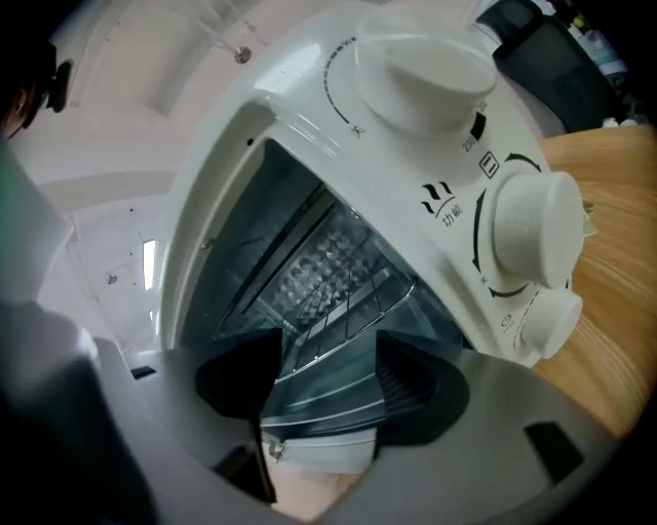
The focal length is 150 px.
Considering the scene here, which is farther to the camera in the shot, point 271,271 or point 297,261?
point 297,261

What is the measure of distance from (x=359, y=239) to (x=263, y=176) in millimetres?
248

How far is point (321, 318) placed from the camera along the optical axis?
34.5cm

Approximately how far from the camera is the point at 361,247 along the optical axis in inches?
11.65

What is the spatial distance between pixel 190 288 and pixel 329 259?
0.834ft

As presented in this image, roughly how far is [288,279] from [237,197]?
295 millimetres

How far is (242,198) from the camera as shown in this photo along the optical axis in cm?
6.1

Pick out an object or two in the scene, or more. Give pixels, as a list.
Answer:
- wire rack (349, 303)

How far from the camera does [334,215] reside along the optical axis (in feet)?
0.936

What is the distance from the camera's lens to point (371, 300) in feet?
0.847

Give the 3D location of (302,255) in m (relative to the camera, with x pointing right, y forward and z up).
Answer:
(-0.054, 0.319, 0.001)

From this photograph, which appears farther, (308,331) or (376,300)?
(308,331)

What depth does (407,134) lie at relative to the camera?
0.105ft

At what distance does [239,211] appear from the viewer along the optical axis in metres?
0.066

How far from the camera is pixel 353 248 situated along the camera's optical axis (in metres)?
0.299

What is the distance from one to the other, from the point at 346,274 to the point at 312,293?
0.090m

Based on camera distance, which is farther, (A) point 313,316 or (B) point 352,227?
(A) point 313,316

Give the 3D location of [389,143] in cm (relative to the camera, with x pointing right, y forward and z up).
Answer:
(1.6, 3.4, 3.0)
